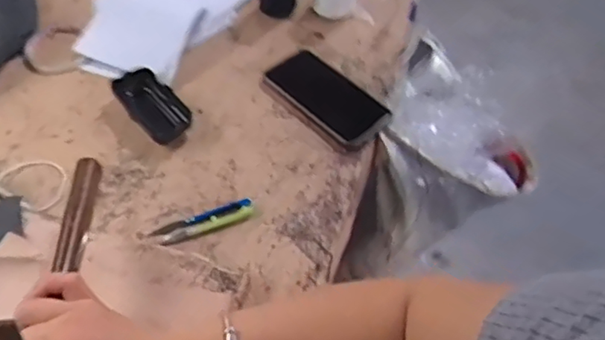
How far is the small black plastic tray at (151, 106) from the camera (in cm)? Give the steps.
Endpoints: (123, 75), (182, 133)
Actual span ≈ 9.5 cm
Span in pixels = √((182 - 123)² + (133 - 75)²) = 83 px
Focal length ≈ 580 px
Distance = focal length × actual span / span in pixels = 580 × 9.5 / 83 = 66.4 cm
